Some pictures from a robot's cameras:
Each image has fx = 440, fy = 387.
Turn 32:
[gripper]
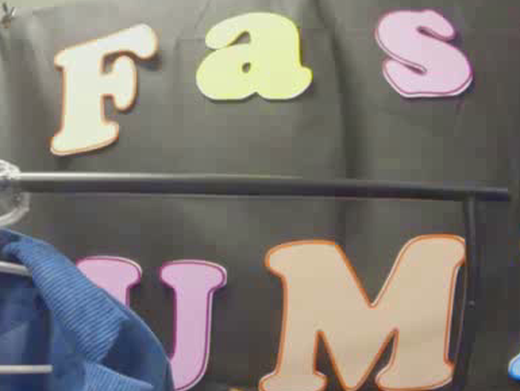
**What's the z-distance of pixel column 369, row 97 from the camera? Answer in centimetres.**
Roughly 83.8 cm

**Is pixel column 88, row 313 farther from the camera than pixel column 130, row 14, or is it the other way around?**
Pixel column 130, row 14

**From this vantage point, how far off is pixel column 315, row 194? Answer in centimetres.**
Roughly 39.4 cm

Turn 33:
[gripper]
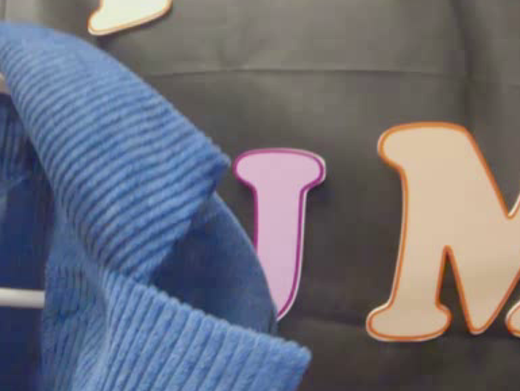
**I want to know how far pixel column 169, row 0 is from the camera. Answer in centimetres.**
Roughly 69.5 cm

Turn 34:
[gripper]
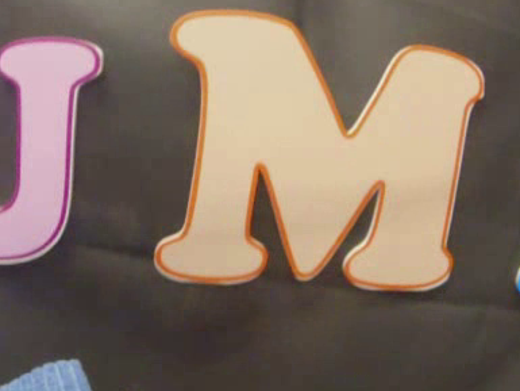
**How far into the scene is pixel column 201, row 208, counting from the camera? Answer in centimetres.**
Roughly 43.1 cm

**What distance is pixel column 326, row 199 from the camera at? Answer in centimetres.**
Roughly 44.9 cm

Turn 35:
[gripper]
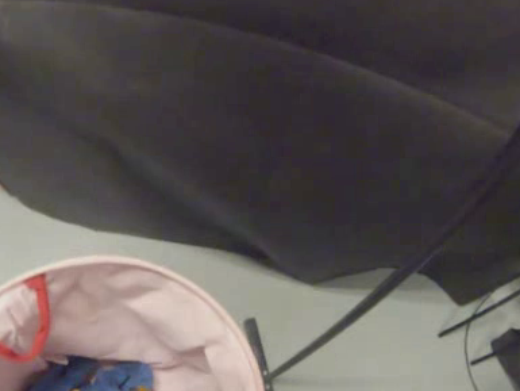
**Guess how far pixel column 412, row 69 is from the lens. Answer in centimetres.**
Roughly 52.3 cm

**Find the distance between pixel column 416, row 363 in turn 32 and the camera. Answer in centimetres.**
Roughly 68.1 cm

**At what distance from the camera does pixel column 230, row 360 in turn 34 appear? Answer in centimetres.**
Roughly 45.4 cm

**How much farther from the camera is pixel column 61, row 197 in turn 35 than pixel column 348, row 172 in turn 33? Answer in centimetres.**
31.3 cm

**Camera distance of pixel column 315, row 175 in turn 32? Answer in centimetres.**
Roughly 80.3 cm

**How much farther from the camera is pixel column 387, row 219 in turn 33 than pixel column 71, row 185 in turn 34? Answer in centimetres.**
14.1 cm

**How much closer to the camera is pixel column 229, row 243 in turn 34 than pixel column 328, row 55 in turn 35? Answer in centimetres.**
8.9 cm

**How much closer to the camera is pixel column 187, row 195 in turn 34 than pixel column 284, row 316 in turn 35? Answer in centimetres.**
61.8 cm

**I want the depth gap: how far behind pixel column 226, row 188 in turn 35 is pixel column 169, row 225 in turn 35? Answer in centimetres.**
Roughly 16.7 cm

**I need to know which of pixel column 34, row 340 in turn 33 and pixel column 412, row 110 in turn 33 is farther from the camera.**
Pixel column 412, row 110 in turn 33

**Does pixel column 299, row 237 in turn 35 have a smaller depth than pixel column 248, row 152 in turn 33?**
No

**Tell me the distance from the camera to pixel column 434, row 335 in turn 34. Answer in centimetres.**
Roughly 49.2 cm

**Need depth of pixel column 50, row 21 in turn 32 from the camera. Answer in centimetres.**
Roughly 108.3 cm

